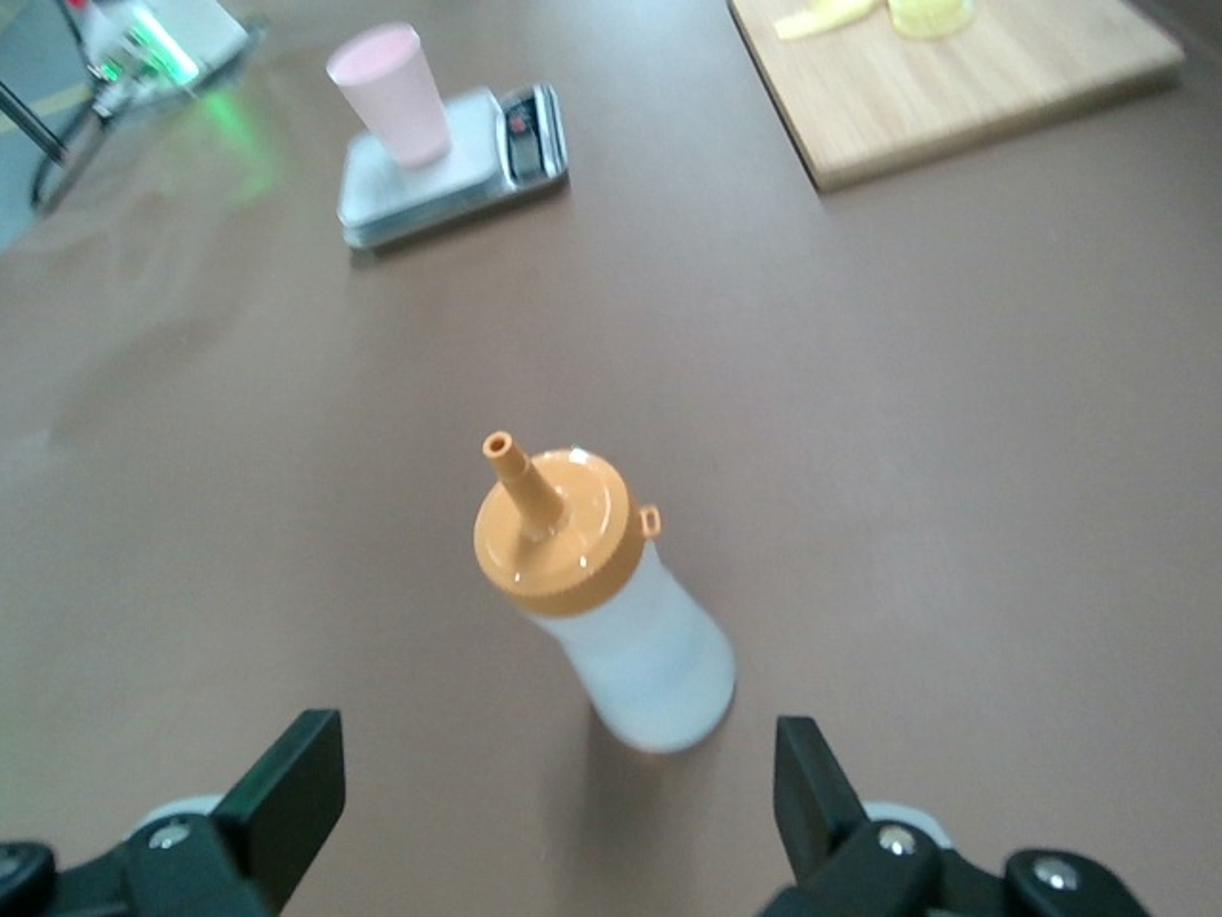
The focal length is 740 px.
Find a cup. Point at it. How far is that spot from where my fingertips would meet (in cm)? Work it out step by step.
Where the fingertips would meet: at (566, 730), depth ~ 16.4 cm
Cup: at (392, 92), depth ~ 56.6 cm
Ahead = object depth - fingertip depth = 56.6 - 16.4 = 40.2 cm
Right of the fingertips ~ -16.1 cm
Down from the fingertips ~ -34.4 cm
Distance = sqrt(ahead**2 + right**2 + down**2) = sqrt(40.2**2 + (-16.1)**2 + (-34.4)**2) = 55.3 cm
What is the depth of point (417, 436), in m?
0.498
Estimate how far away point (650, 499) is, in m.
0.415
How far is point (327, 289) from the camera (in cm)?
62.8
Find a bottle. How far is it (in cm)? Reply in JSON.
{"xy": [611, 612], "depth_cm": 23.8}
